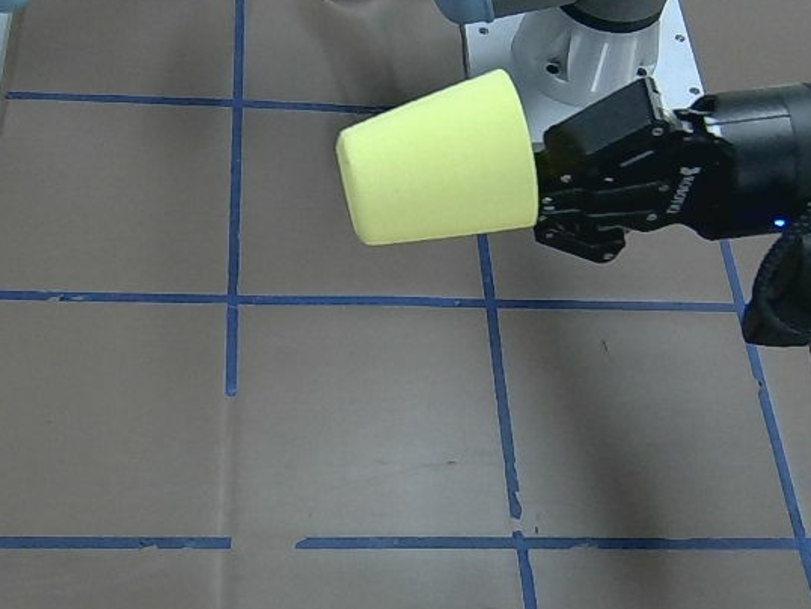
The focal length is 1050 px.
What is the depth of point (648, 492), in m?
0.897
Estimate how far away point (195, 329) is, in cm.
94.9
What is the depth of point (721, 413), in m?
0.937
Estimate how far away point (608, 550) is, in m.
0.865
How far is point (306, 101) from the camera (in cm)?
109.6
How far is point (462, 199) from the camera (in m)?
0.492
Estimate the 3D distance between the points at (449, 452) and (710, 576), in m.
0.234
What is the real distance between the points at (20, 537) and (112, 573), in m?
0.082
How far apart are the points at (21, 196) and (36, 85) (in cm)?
14.8
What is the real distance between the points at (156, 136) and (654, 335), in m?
0.525
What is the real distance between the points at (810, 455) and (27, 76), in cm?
84.7
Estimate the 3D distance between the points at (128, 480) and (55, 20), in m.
0.561
